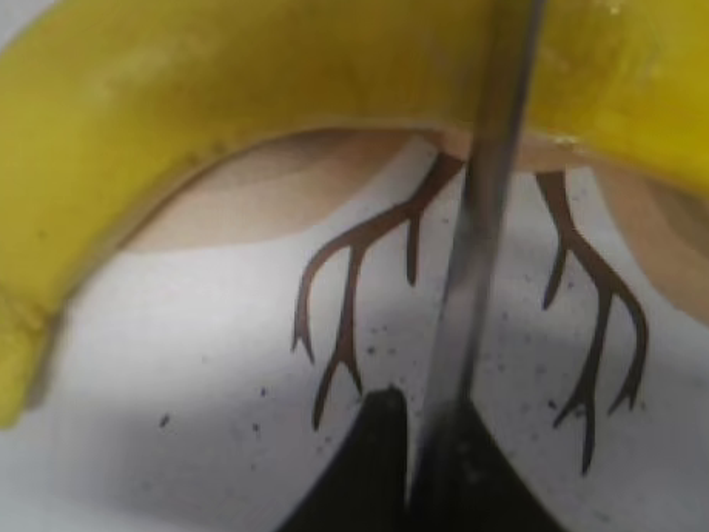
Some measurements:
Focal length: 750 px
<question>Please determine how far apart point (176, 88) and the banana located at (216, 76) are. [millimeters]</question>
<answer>The distance is about 6 millimetres.</answer>
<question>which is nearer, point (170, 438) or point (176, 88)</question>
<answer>The closer one is point (176, 88).</answer>
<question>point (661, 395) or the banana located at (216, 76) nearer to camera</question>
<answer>the banana located at (216, 76)</answer>
